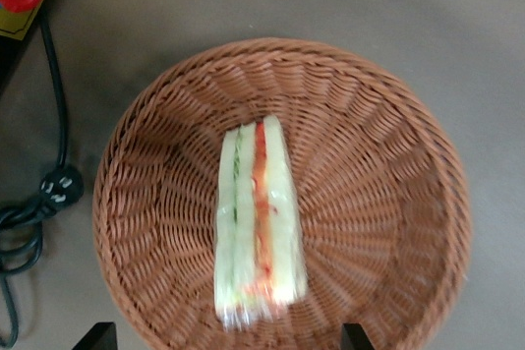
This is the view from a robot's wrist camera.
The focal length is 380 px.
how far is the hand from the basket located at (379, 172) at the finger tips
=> approximately 20.3 centimeters
